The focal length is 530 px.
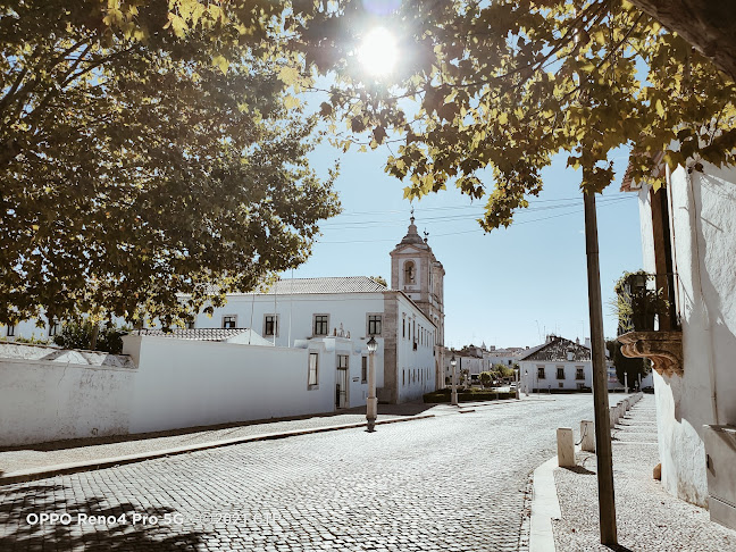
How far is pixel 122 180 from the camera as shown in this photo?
329 inches

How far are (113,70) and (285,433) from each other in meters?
10.1

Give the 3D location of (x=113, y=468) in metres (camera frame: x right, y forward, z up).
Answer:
(-4.41, 9.16, -3.33)

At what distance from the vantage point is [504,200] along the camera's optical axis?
21.4 feet

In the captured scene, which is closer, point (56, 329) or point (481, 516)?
point (481, 516)

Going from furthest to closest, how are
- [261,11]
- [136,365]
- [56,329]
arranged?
[56,329] → [136,365] → [261,11]

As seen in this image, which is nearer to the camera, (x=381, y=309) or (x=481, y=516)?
(x=481, y=516)

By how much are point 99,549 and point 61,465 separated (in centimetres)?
472

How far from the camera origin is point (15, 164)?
26.8ft

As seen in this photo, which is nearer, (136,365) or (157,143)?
(157,143)

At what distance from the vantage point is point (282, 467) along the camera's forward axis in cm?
942

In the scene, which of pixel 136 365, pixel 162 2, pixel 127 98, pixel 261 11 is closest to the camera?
pixel 261 11

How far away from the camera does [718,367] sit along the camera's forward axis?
6156 mm

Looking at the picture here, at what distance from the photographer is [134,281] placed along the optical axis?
31.5 ft

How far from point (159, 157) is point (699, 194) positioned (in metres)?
7.75

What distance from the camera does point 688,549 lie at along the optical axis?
4875 mm

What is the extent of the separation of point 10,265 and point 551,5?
946 centimetres

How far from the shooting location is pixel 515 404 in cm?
3475

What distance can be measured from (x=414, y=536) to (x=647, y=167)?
14.4 ft

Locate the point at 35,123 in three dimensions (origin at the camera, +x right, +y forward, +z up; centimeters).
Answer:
(-495, 790, 228)

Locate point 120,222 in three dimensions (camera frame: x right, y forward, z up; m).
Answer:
(-3.80, 8.14, 0.83)

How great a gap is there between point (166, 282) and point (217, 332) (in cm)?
1451

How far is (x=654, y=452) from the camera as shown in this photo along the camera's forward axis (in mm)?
11555
